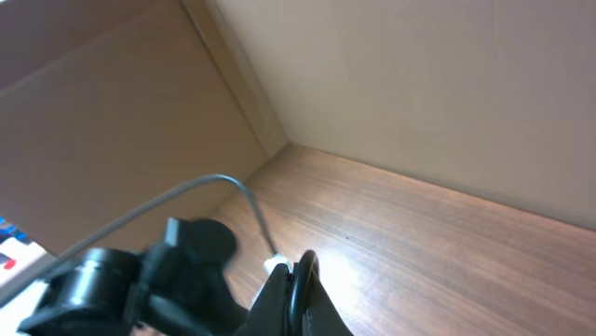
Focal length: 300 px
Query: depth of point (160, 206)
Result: approx. 96.2 cm
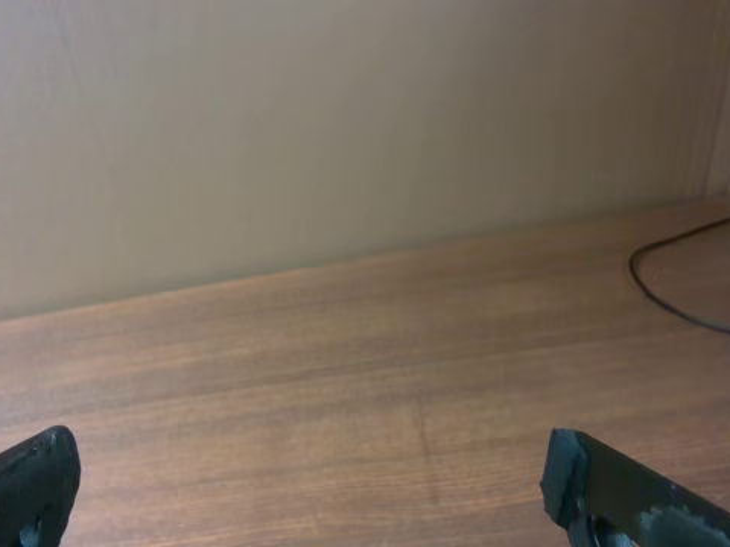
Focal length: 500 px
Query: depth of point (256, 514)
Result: approx. 30.5 cm
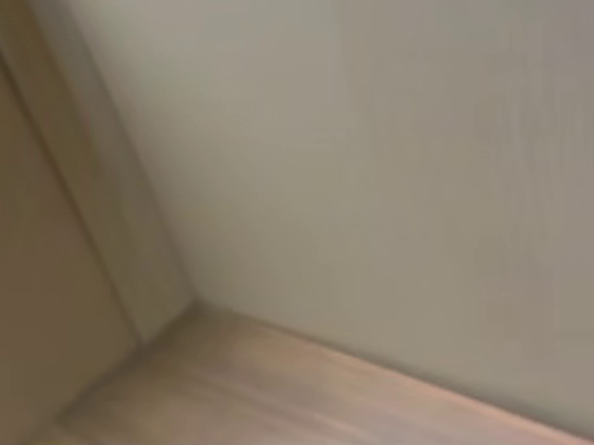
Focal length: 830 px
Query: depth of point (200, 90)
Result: approx. 90.7 cm
